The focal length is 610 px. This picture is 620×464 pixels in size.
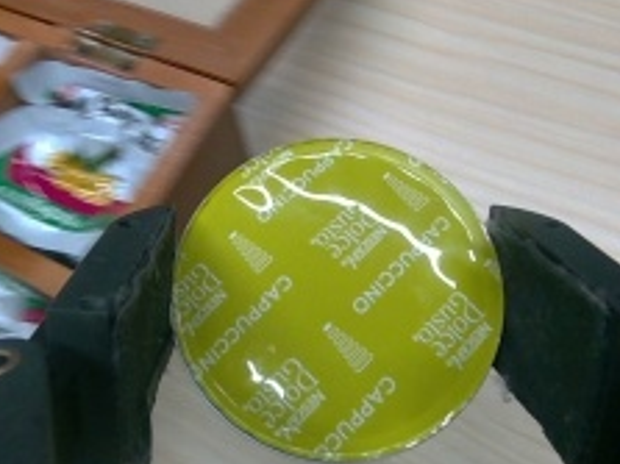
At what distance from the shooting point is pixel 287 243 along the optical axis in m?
0.085

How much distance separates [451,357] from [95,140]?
121mm

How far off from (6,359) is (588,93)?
210 millimetres

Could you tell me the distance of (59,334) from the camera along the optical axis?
6.5 cm

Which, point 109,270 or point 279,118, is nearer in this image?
point 109,270

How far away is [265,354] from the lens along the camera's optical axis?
84 mm

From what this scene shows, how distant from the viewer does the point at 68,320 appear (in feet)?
0.212

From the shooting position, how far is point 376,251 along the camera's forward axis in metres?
0.084

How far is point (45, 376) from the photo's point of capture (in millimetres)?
60

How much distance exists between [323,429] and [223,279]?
2.5 cm

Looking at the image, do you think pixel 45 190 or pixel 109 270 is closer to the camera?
pixel 109 270

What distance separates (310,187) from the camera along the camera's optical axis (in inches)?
3.40

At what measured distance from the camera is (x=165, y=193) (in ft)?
0.491

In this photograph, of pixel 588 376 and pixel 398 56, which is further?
pixel 398 56

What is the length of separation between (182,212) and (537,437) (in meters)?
0.114

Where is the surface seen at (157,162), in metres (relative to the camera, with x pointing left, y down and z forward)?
(0.039, -0.018, 0.153)

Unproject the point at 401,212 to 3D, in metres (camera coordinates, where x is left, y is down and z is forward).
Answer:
(-0.013, -0.003, 0.085)
